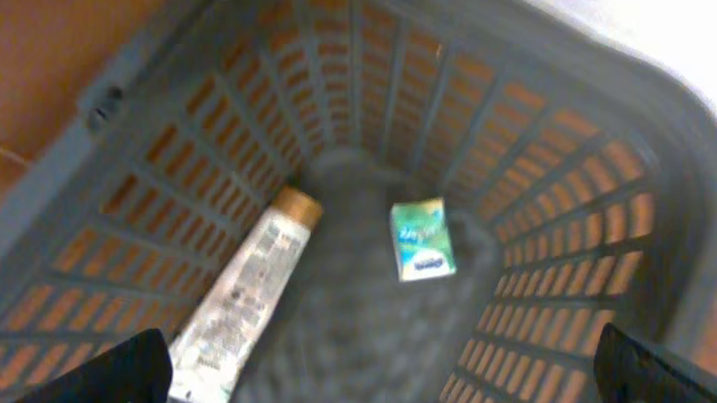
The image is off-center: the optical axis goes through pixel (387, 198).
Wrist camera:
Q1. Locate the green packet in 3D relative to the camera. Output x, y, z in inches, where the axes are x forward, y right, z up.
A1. 16.7, 1.2, -0.9

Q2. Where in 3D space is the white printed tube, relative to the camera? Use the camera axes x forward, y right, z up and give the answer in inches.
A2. 15.1, -6.0, -5.1

